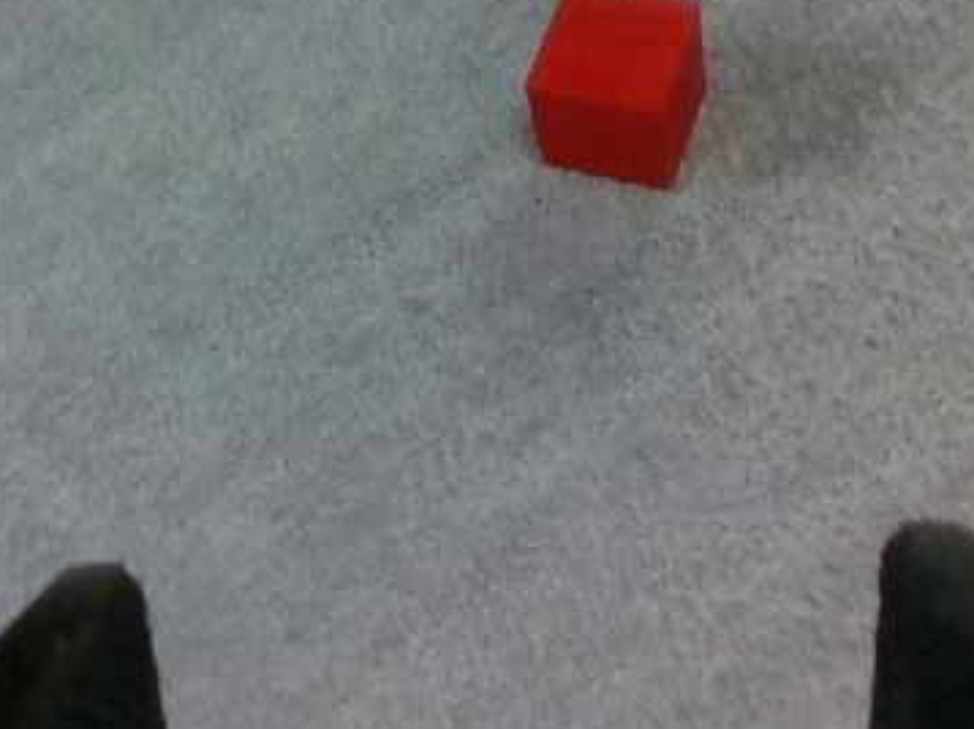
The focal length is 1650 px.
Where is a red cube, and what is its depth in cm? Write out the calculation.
Location: (616, 82)
Endpoints: (532, 65), (702, 99)
Apparent span = sqrt((702 - 532)^2 + (99 - 65)^2) = 173 px
Physical span ≈ 5.1 cm
Distance from the camera = focal length * physical span / apparent span = 1650 * 5.1 / 173 = 48.6 cm
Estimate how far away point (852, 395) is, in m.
0.423
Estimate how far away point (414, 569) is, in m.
0.419
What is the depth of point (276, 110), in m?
0.506
